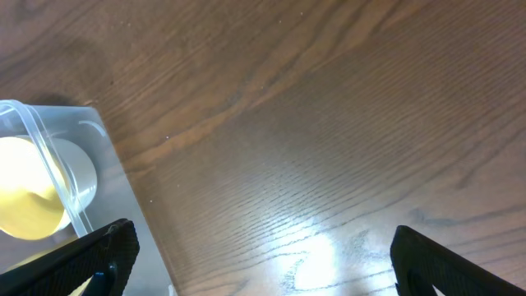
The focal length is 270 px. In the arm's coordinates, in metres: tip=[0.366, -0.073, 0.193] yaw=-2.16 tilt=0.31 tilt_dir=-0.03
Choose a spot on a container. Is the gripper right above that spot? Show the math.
Container: pixel (64, 132)
Spot straight below the gripper: (293, 149)
Gap right in the picture ≈ -0.229 m
Gap up in the picture ≈ 0.018 m
Picture right, in the arm's axes = (cos(yaw), sin(yaw)) = (cos(-2.16), sin(-2.16)) = (-0.556, -0.831)
Picture up, in the arm's axes = (-sin(yaw), cos(yaw)) = (0.831, -0.556)
Move = gap right · picture right + gap up · picture up = -0.229 · (-0.556, -0.831) + 0.018 · (0.831, -0.556) = (0.142, 0.180) m
New position = tip + move = (0.366, -0.073) + (0.142, 0.180) = (0.508, 0.107) m
Distance to move = √(0.142² + 0.180²) = 0.229 m
Lined up (within 0.02 m)? 0.229 ≥ 0.02, so no
